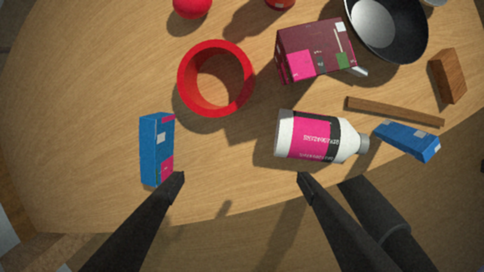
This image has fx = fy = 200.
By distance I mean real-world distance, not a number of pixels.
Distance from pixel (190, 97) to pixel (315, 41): 0.163 meters
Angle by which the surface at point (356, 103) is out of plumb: 90°
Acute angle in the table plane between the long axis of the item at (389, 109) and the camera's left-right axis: 5°
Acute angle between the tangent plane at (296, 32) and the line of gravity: 90°
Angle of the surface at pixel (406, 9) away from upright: 31°
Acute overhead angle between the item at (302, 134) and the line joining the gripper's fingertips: 6°
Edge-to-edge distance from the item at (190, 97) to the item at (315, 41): 0.030 meters
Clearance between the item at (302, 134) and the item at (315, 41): 0.029 meters
